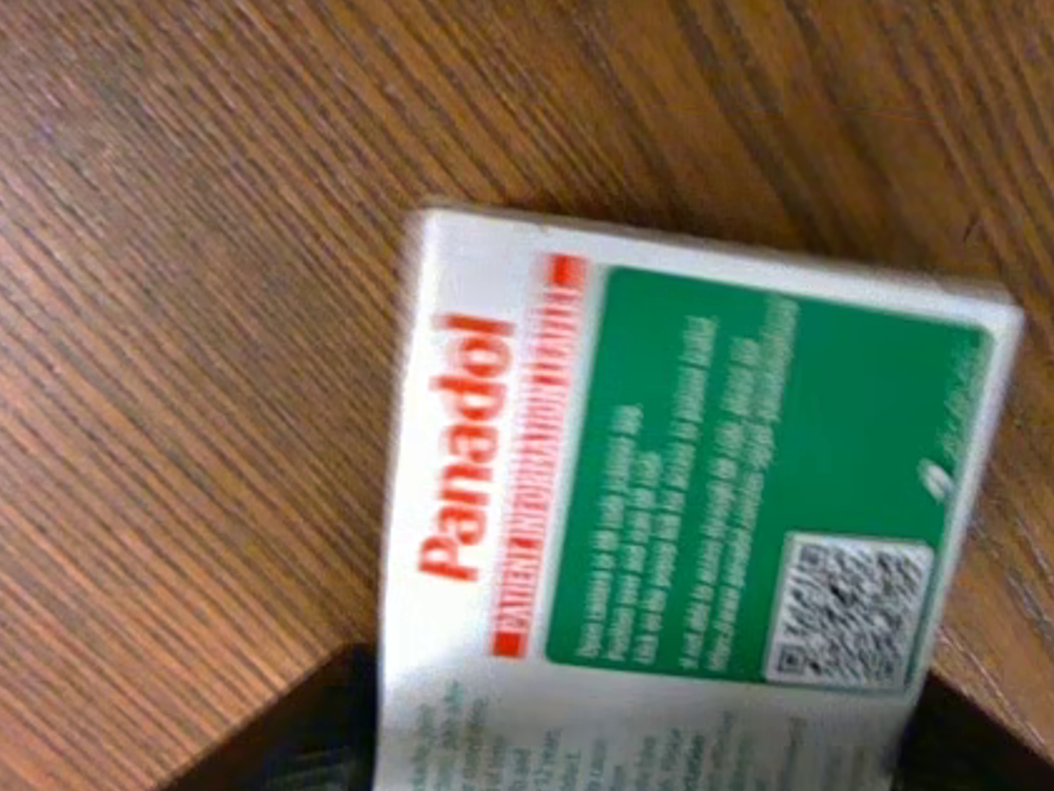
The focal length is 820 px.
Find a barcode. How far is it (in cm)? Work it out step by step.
Position in the image: (854, 584)
Edge pixels: (780, 603), (917, 622)
Size in the image = sqrt((917 - 780)^2 + (622 - 603)^2) = 138 px
Actual size ≈ 1.3 cm
Depth = focal length * actual size / size in the image = 820 * 1.3 / 138 = 7.7 cm
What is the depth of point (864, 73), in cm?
8.9
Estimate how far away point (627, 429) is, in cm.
6.8
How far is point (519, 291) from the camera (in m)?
0.066
